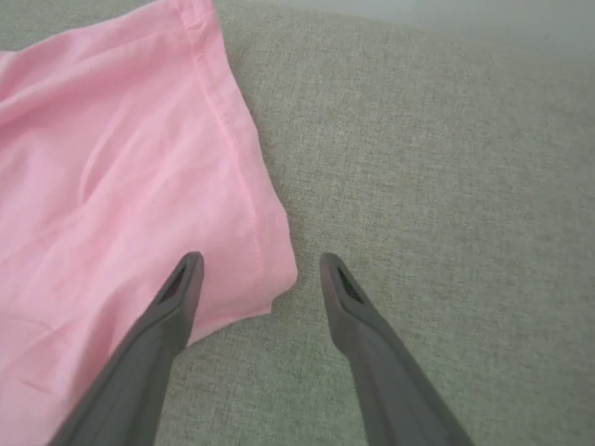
Operator: How distant is the hem located at (237, 153) from point (572, 242)? In mm, please.
Robot: 175 millimetres.
Operator: How distant is point (478, 113) from point (26, 228)? In mm, please.
Robot: 245 millimetres.
Operator: How distant is point (307, 317) from point (514, 418)? In mm, please.
Robot: 97 millimetres.
Operator: How distant is point (331, 60) from point (317, 349)? In mm, please.
Robot: 166 millimetres.
Operator: What distance is point (478, 113) from the camera at? In mm, please.
Robot: 189 millimetres.
Operator: camera to the hem located at (237, 153) distance pls
In mm, please.
Robot: 141 millimetres.
